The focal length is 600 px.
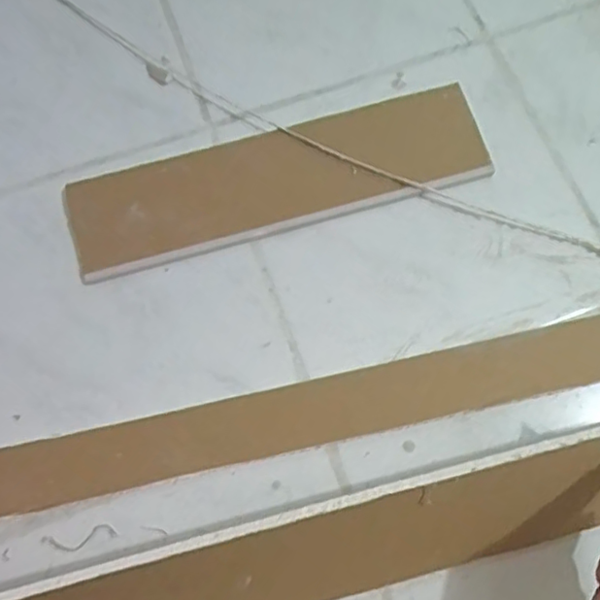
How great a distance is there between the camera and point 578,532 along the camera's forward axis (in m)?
0.474

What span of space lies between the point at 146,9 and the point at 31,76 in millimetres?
139

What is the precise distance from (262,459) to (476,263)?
25.7cm

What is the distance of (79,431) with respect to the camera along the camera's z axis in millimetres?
498

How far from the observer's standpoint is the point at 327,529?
411 mm

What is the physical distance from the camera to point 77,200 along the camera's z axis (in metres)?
0.568

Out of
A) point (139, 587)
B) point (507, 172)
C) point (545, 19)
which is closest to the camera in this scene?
point (139, 587)

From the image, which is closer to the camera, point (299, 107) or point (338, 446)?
point (338, 446)

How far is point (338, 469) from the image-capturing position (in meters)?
0.497

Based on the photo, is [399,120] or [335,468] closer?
[335,468]

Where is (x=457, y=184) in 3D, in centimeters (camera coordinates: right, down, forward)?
(14.9, -10.8, 56.9)

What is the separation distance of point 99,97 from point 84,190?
0.336ft

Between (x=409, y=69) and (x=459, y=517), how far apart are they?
0.428 m

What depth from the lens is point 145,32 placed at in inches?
24.86

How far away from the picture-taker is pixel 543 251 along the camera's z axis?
0.549m

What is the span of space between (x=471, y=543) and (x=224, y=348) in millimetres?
251

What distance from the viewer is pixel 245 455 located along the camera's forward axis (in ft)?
1.626

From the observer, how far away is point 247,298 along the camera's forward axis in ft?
1.759

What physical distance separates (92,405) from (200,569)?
0.580 feet

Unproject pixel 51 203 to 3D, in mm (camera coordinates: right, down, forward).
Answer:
(-232, -90, 565)

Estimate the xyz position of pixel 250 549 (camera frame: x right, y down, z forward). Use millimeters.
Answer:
(-34, 169, 410)

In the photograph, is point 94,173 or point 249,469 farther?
point 94,173

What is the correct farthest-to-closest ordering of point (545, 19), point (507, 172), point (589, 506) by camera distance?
point (545, 19) → point (507, 172) → point (589, 506)
